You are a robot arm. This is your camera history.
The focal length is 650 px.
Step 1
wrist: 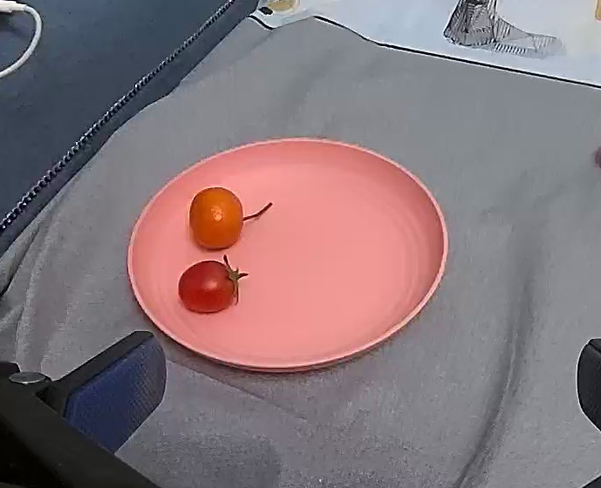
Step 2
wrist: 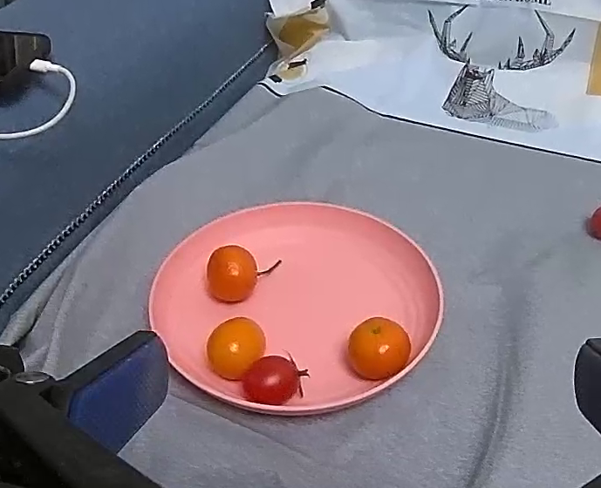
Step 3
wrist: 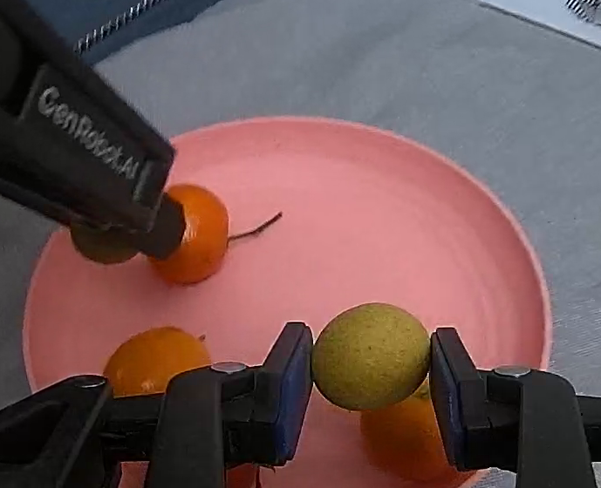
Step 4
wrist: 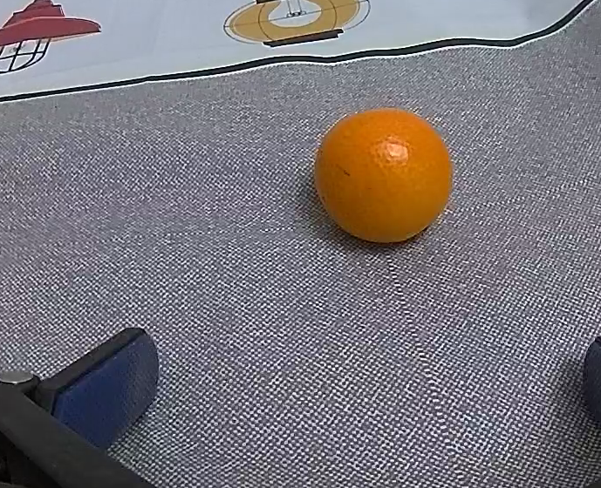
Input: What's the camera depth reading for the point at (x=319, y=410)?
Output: 0.145 metres, roughly.
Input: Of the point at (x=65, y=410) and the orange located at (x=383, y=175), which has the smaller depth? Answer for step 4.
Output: The point at (x=65, y=410) sits closer.
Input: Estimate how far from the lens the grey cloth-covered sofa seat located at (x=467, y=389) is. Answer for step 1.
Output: I'd say 0.345 metres.
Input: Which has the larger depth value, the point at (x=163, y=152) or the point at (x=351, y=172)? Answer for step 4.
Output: The point at (x=163, y=152) sits farther back.
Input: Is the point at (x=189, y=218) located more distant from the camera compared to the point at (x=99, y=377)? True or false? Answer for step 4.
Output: True
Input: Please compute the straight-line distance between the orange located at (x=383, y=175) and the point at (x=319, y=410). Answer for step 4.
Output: Estimated: 0.065 metres.
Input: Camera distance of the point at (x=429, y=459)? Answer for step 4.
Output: Close to 0.132 metres.
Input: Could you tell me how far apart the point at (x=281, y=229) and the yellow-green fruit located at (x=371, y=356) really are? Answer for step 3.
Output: It's about 0.164 metres.
